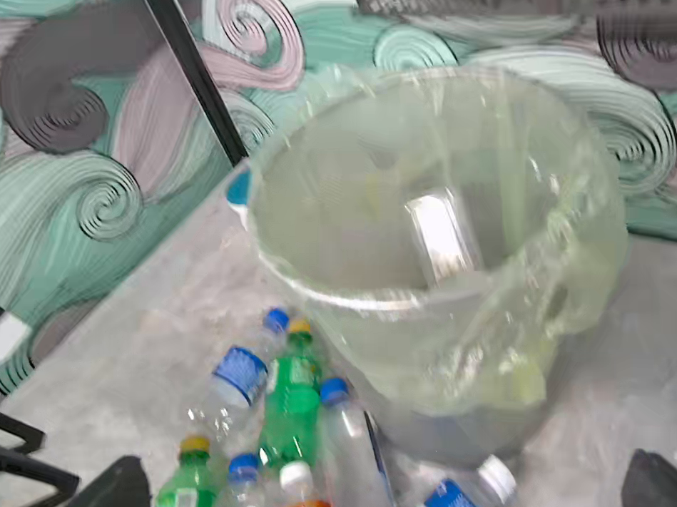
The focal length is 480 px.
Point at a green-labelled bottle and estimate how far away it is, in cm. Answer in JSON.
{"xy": [295, 379], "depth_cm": 52.4}
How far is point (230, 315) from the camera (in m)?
0.690
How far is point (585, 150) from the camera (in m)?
0.328
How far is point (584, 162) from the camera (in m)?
0.321
